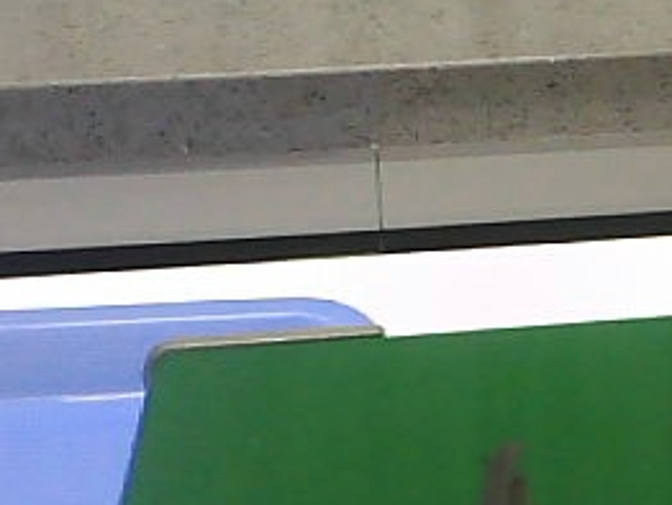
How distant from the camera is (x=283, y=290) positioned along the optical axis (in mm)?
575

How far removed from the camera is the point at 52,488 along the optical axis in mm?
468

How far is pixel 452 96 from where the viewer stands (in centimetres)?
55.6

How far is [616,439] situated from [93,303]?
28.5cm

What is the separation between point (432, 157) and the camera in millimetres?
578

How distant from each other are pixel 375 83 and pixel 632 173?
0.13 m

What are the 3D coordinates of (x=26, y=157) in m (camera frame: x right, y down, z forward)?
(-0.135, -0.041, 0.577)

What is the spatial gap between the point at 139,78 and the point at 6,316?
11.8 centimetres

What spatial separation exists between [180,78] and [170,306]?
104mm

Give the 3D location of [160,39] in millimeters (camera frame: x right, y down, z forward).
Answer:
(-79, -97, 595)

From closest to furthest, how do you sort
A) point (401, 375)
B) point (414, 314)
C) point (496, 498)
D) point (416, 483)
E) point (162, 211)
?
1. point (496, 498)
2. point (416, 483)
3. point (401, 375)
4. point (414, 314)
5. point (162, 211)

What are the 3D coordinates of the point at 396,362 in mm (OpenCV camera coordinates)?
(19, 36, 407)

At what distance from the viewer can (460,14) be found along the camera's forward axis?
602 mm

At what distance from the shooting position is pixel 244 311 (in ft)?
1.67

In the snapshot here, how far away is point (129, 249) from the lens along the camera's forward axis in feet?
1.98

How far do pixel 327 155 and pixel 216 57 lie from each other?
2.52 inches

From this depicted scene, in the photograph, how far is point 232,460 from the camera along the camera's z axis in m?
0.37

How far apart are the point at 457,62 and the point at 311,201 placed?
96 millimetres

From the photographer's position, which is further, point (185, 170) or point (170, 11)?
point (170, 11)

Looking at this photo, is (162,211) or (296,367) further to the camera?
(162,211)

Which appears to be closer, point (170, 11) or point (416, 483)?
point (416, 483)

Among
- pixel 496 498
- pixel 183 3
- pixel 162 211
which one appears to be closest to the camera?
pixel 496 498

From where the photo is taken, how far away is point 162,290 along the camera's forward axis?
582 mm
